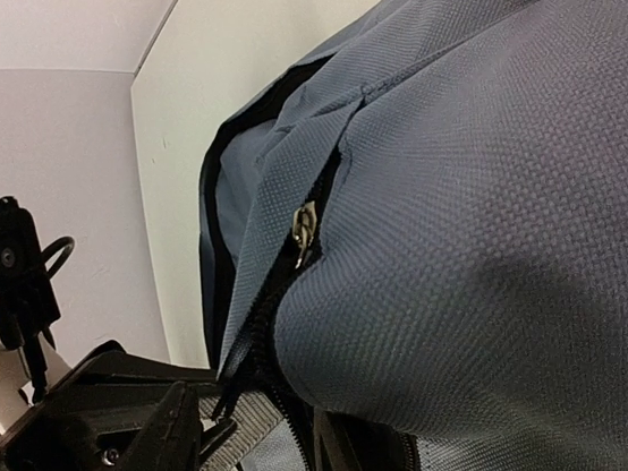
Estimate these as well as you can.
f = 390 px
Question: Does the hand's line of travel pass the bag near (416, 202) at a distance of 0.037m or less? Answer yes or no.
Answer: no

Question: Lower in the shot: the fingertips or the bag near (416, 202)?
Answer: the fingertips

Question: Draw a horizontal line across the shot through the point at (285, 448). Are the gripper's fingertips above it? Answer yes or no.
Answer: yes

